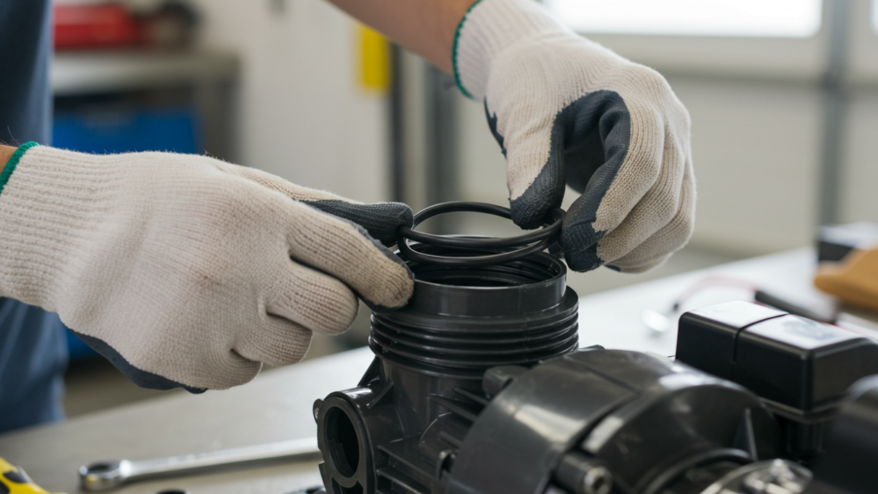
Checking: how far is the combination wrench at (190, 463) from my camera right now?
(A) 78 centimetres
(B) 129 centimetres
-> (A) 78 centimetres
Length of the black rubber gasket at (478, 242)?
(A) 15 centimetres
(B) 9 centimetres
-> (B) 9 centimetres
Find the distance between the combination wrench at (190, 463) and the black rubber gasket at (478, 242).
(A) 23 centimetres
(B) 10 centimetres
(C) 16 centimetres
(D) 7 centimetres
-> (A) 23 centimetres
